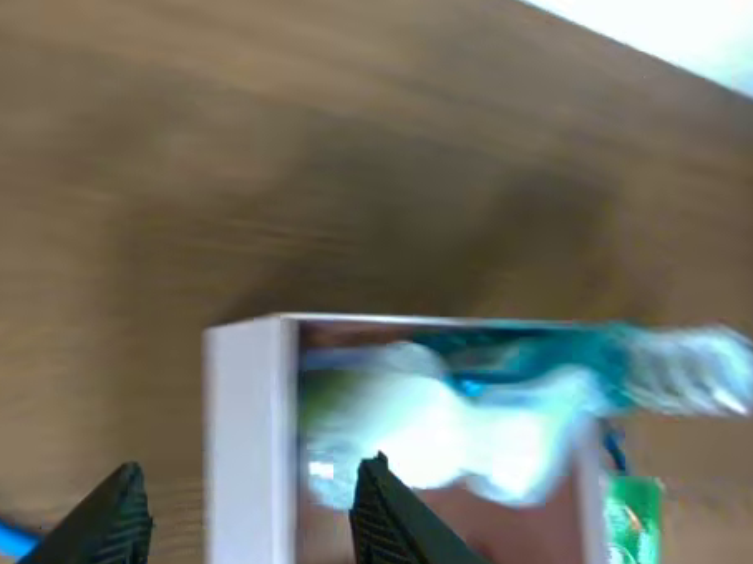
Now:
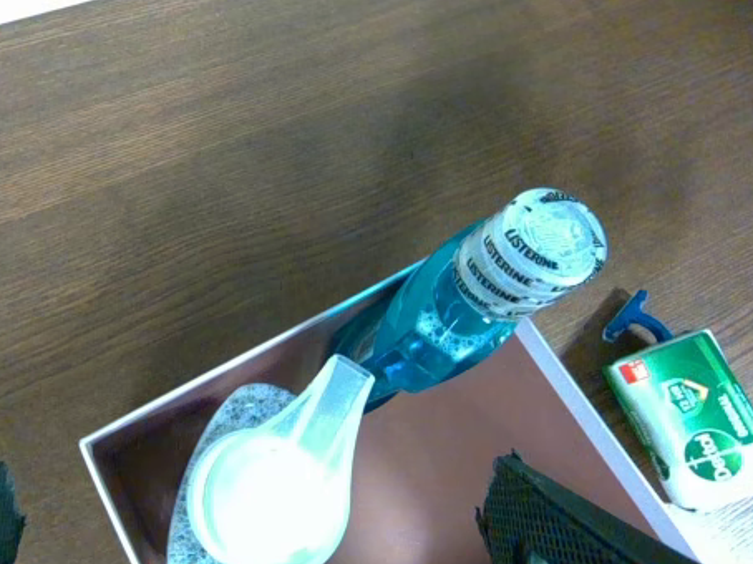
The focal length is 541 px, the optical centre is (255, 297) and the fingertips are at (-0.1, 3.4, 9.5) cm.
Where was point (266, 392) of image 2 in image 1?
[430, 357]
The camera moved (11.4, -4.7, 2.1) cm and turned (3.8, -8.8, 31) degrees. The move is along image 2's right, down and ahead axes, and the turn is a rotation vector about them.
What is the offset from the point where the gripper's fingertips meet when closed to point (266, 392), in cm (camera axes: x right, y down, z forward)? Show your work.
In image 1: (430, 357)
Lens distortion: small
With the camera's turn undone = (430, 357) rotated by (-3.8, 8.8, -31) degrees = (541, 268)
Disparity in x = 541 - 266 = 275 px
Pixels from centre = 541 - 255 = 286 px
Depth = (focal length · move right - pixels from centre · move ahead) / disparity = (541 · 11.4 - 286 · 2.1) / 275 = (6167.4 - 600.6) / 275 = 5566.8 / 275 = 20.2 cm
Right of the camera = (x - centre x) · depth / focal length = (266 - 255) · 20.2 / 541 = 0.4 cm
Down from the camera = (y - centre y) · depth / focal length = (392 - 297) · 20.2 / 541 = 3.5 cm
Offset = (right, down, depth) - fingertips = (0.4, 3.5, 20.2) - (-0.1, 3.4, 9.5) = (0.5, 0.1, 10.7) cm
Between the fingers? no
